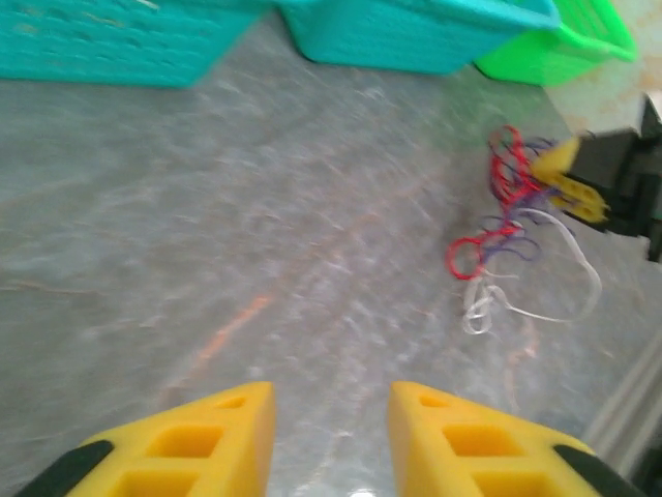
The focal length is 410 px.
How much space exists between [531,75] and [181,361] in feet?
1.69

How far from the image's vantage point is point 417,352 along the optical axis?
0.878 ft

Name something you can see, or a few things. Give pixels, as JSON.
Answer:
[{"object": "white strand", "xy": [597, 280]}]

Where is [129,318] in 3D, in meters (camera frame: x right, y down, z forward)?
(-0.092, 0.032, 0.190)

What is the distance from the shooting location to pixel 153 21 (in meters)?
0.18

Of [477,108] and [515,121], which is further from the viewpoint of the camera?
[515,121]

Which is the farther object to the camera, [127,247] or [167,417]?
[127,247]

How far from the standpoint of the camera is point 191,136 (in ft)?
0.81

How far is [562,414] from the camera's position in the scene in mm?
315

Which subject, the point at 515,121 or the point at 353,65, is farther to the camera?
the point at 515,121

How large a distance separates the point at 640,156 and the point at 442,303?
17.5 centimetres

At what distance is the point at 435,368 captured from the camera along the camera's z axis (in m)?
0.27

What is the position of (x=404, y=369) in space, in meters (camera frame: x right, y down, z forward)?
(0.050, 0.076, 0.258)

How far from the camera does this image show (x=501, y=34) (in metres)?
0.36

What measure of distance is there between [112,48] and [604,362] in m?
0.45

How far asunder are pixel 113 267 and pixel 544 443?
0.628ft

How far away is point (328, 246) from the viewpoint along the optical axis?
0.27m

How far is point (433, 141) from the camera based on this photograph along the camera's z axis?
37.8 centimetres
